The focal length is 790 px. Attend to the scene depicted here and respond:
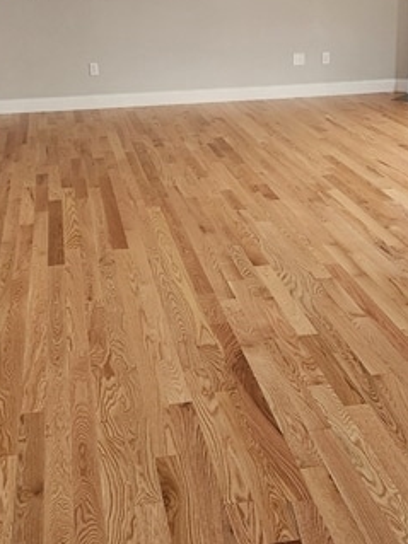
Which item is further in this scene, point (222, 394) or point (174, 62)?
point (174, 62)

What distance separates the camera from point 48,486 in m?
2.35

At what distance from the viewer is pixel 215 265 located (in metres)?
3.87

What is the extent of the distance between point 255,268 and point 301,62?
4775 millimetres

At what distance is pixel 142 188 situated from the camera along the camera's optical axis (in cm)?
516

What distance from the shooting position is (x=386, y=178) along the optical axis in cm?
526

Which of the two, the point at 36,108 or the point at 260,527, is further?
the point at 36,108

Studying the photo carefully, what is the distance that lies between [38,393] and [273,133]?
4.26m

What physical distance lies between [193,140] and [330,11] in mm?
2557

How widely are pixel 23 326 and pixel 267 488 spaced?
143 centimetres

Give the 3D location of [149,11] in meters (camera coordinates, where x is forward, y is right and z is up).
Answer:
(7.57, -0.54, 2.58)

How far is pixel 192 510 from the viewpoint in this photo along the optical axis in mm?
2230

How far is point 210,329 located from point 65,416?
774 mm

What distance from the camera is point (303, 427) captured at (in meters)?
2.59

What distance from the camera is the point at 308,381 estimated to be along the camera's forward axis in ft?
9.37

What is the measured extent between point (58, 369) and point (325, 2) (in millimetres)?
6024

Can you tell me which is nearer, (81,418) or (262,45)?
(81,418)

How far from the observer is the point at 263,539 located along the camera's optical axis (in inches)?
83.1

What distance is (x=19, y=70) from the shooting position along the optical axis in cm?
759

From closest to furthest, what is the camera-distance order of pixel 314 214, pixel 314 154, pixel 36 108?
pixel 314 214 → pixel 314 154 → pixel 36 108

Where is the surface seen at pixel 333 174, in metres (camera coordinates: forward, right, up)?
(5.38, 0.90, 0.68)

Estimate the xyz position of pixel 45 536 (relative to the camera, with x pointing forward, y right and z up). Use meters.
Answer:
(2.15, -0.41, -0.68)

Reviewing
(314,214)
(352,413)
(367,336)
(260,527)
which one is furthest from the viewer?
(314,214)
